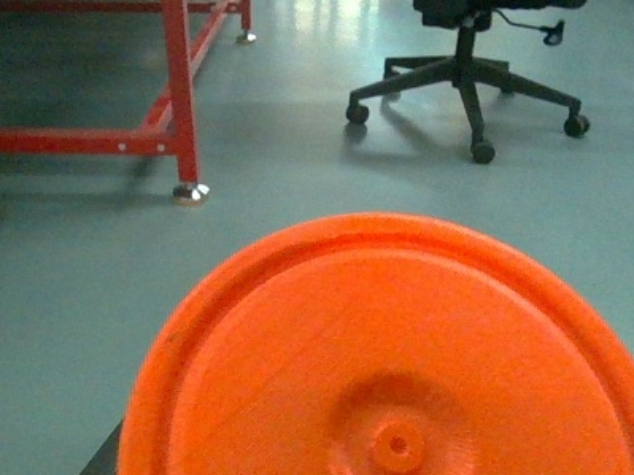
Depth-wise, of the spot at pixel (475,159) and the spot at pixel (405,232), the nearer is the spot at pixel (405,232).
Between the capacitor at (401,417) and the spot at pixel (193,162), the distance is 132.9cm.
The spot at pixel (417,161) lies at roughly 161.8cm from the camera.
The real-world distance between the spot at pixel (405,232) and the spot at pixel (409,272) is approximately 0.4cm.
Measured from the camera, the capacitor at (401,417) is 6.5cm away.
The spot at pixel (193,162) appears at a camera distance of 135.4cm.
